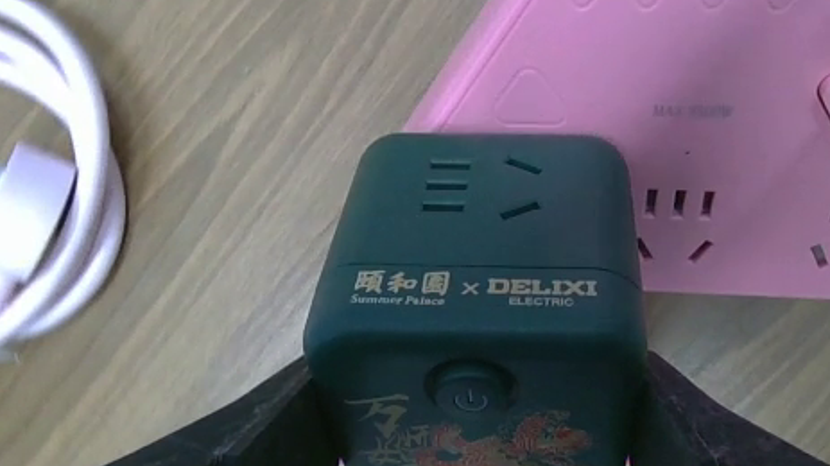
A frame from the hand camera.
[request] At what distance from the camera does the pink triangular power strip near column 701, row 9 appear? Report lengths in millimetres. Just the number.
[reply] 129
[request] Quick one: is the pink triangular power strip near column 701, row 9 leftward of the tool tip?
[reply] no
